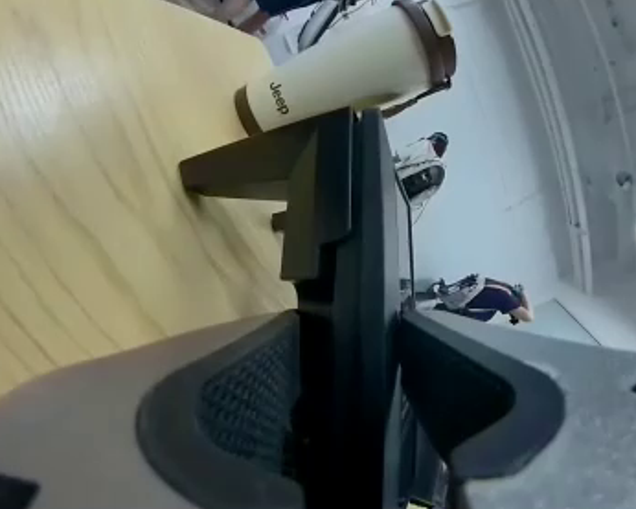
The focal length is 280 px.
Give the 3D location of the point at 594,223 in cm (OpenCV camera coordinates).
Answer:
(344.8, -16.7, 255.7)

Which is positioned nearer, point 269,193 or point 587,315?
point 269,193

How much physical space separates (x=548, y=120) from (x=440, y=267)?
2.124m

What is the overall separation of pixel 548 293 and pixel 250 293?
445.1cm

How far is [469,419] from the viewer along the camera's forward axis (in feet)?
0.259

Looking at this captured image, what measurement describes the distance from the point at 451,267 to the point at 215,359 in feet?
11.947

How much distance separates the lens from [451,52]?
0.160 metres

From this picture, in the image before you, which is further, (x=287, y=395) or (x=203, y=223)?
(x=203, y=223)

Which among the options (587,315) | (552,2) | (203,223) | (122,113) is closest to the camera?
(122,113)

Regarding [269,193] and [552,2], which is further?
[552,2]

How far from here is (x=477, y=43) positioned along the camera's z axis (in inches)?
84.67

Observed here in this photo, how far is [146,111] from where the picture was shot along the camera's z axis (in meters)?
0.125

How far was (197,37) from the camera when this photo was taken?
181 mm

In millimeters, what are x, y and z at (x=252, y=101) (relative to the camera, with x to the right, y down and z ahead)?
(-58, -125, 207)

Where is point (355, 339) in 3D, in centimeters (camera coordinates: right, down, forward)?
(1.4, 3.2, 10.6)

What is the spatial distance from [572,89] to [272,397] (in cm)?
375.3

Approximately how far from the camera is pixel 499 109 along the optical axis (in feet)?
7.981

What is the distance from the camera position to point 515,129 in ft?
8.189

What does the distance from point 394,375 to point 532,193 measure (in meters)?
3.770

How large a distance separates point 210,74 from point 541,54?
123.76 inches

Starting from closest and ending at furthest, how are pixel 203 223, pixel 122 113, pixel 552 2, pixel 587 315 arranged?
pixel 122 113 < pixel 203 223 < pixel 552 2 < pixel 587 315

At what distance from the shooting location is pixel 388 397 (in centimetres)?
10.2

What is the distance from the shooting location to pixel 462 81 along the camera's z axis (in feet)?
7.774
